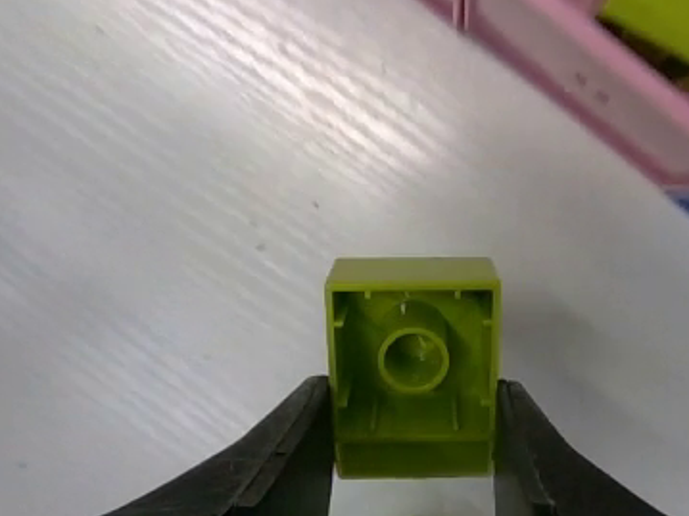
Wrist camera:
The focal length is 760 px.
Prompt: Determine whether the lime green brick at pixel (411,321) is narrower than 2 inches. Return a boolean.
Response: true

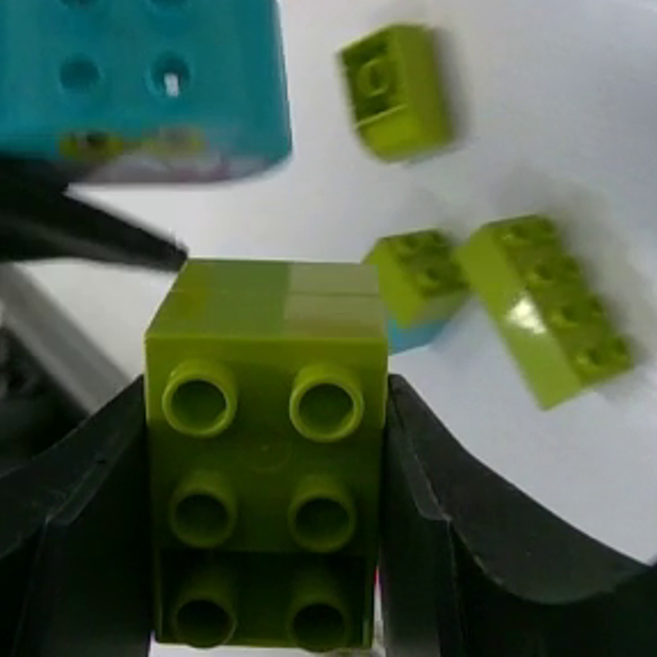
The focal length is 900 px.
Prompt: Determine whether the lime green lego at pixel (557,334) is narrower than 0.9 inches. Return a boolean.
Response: false

